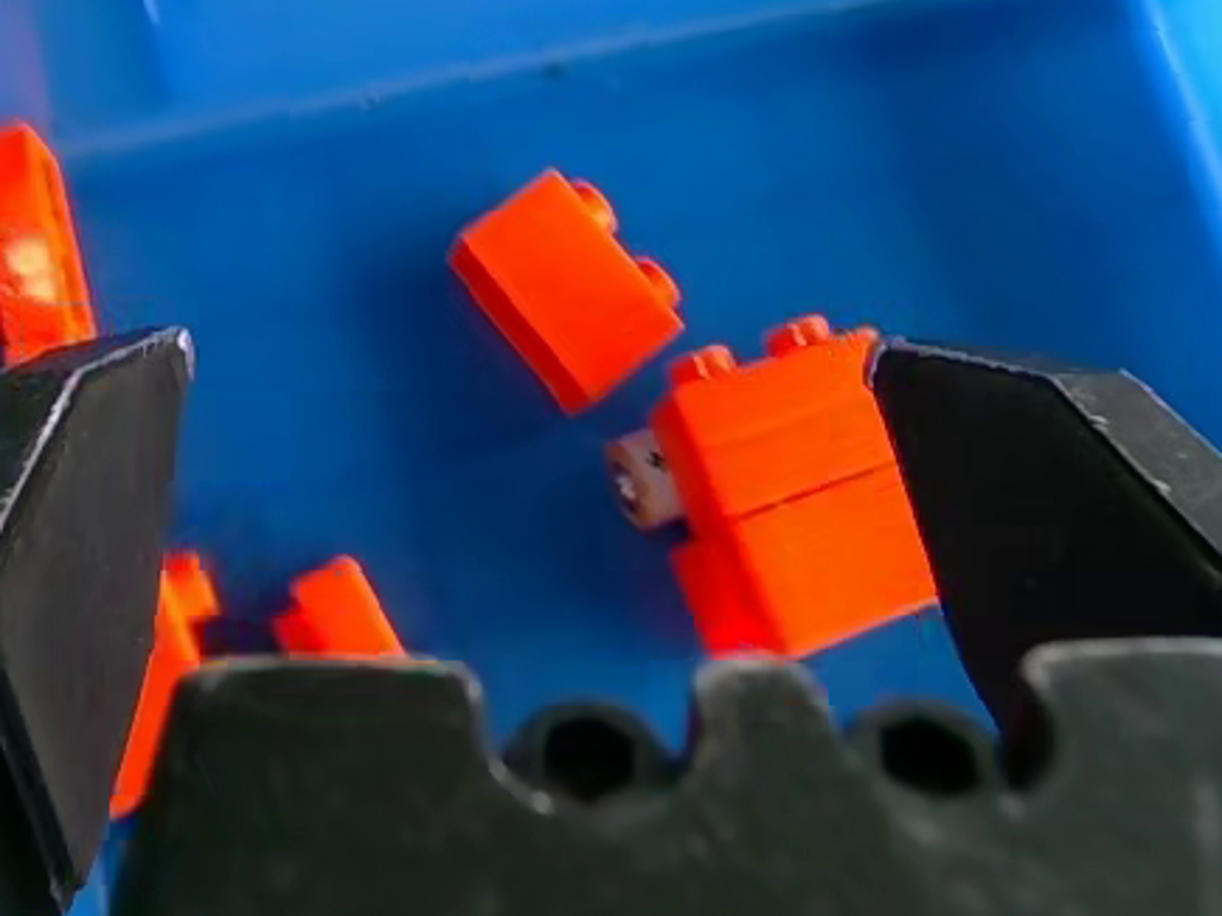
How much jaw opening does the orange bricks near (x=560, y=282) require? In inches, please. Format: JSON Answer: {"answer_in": 0.8}
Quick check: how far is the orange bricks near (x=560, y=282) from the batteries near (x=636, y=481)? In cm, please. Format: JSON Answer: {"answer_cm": 3.1}
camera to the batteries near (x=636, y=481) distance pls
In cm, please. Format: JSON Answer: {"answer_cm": 16.0}
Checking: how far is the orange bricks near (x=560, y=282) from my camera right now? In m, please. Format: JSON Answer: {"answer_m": 0.155}
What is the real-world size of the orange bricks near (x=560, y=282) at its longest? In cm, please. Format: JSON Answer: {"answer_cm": 3.0}
